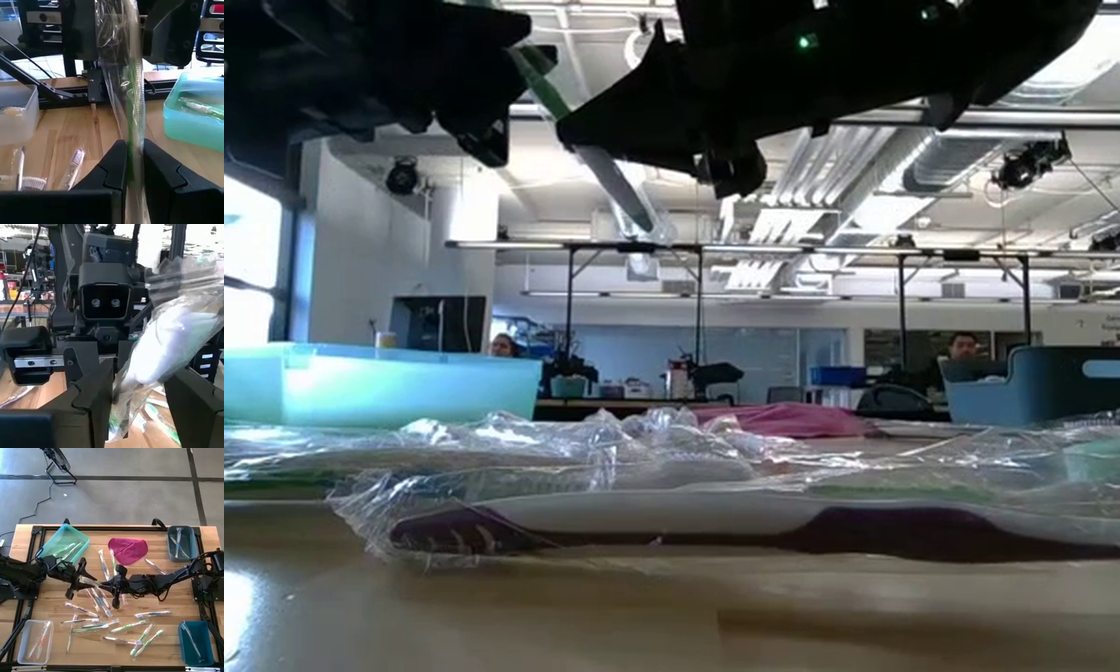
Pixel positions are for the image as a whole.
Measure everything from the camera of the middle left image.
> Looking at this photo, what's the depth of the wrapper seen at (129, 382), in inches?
3.4
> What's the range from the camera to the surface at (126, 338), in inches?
8.1
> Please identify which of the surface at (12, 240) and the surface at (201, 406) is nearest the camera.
surface at (201, 406)
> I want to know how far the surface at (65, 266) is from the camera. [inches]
19.9
